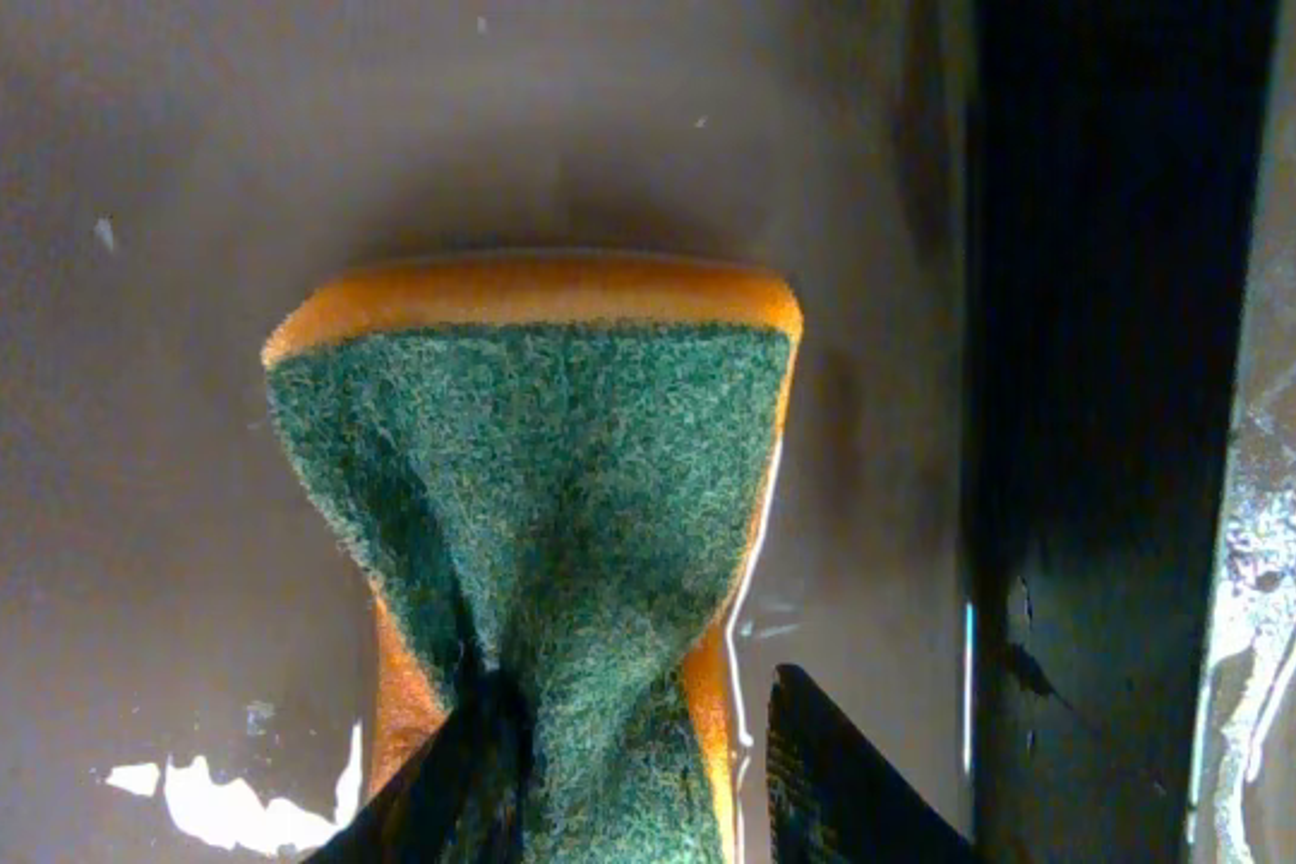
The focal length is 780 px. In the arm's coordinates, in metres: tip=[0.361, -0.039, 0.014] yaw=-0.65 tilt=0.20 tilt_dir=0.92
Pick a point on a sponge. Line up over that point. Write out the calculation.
Sponge: at (531, 399)
Going straight down, the gripper lands at: (645, 709)
Offset right in the image ≈ -0.012 m
Offset up in the image ≈ 0.040 m
Image right, in the arm's axes = (cos(yaw), sin(yaw)) = (cos(-0.65), sin(-0.65)) = (0.796, -0.605)
Image up, in the arm's axes = (-sin(yaw), cos(yaw)) = (0.605, 0.796)
Move = offset right · image right + offset up · image up = -0.012 · (0.796, -0.605) + 0.040 · (0.605, 0.796) = (0.015, 0.039) m
Target = tip + move = (0.361, -0.039) + (0.015, 0.039) = (0.376, 0.000) m
Distance to move = √(0.015² + 0.039²) = 0.042 m
Already lined up (within 0.02 m)? 0.042 ≥ 0.02, so no
